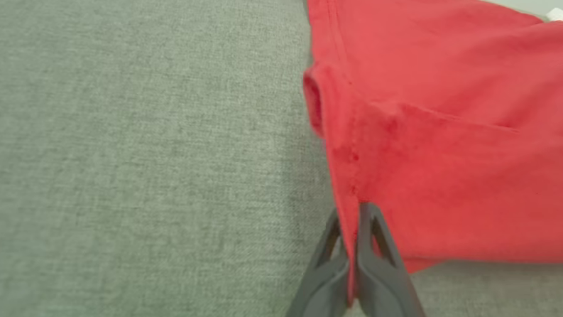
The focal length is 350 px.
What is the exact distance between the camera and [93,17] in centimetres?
20.1

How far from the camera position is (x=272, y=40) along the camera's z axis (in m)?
0.205

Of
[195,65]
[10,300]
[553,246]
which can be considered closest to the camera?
[10,300]

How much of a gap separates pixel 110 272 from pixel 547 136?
0.213 m

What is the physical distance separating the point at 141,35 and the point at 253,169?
9.9 cm

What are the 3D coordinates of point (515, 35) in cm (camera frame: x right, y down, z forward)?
(17.1, -9.2, 23.7)

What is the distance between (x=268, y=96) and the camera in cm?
17.4

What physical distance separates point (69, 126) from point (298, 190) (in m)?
0.091

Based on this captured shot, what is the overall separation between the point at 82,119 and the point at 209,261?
0.080m

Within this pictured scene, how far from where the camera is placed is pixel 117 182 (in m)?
0.137

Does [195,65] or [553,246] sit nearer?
[553,246]

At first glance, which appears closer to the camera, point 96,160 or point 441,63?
point 96,160

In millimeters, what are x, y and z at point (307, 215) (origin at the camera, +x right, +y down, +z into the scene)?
(10, 22, 134)

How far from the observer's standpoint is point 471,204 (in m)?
0.140

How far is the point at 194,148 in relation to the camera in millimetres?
149

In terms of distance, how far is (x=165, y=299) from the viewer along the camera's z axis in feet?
0.367

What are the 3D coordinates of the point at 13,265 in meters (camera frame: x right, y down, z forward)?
(-0.081, 0.033, 0.116)

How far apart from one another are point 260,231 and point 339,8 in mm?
171

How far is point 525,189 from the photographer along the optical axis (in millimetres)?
147

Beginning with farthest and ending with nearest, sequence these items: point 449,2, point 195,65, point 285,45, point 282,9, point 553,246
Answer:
1. point 449,2
2. point 282,9
3. point 285,45
4. point 195,65
5. point 553,246

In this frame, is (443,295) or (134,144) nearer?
(443,295)

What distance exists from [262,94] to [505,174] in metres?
0.123

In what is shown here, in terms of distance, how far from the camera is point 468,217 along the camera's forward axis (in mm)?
137
